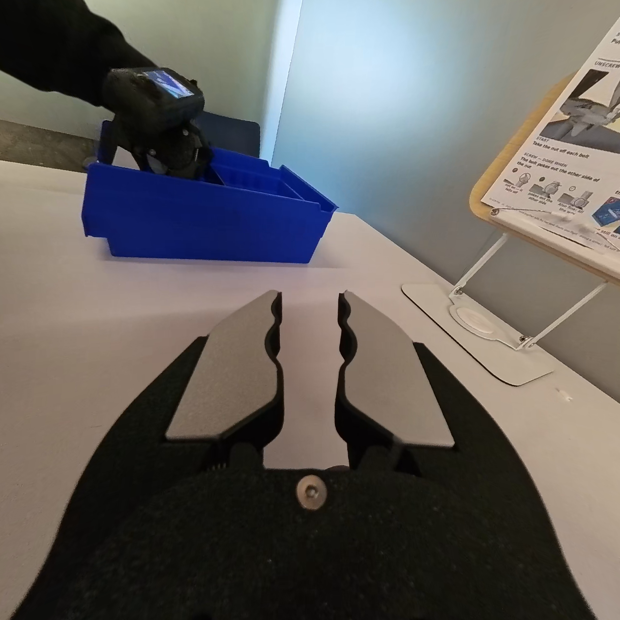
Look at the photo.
(1) From the camera's point of view, is point <197, 242> more than 64 centimeters away? Answer yes or no.
Solution: no
(2) From the camera's point of view, is point <59, 254> more than 41 centimeters away? Answer yes or no.
Solution: no
(3) From the camera's point of view, is point <288, 459> more than 30 centimeters away? Answer yes or no.
Solution: no
(4) From the camera's point of view, is point <235, 252> more than 50 centimeters away? Answer yes or no.
Solution: no
(5) From the camera's point of view, is point <135, 175> more than 20 centimeters away? Answer yes or no.
Solution: yes
